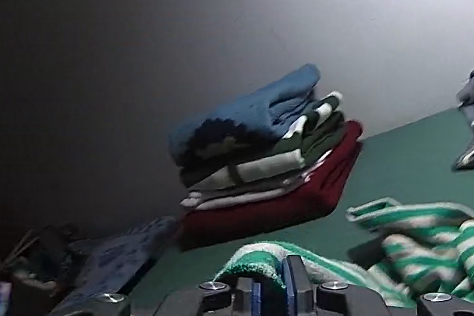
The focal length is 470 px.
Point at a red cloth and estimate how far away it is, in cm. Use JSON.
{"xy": [318, 196], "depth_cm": 62.1}
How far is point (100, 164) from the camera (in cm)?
111.9
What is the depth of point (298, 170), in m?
0.636
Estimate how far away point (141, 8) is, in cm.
86.7
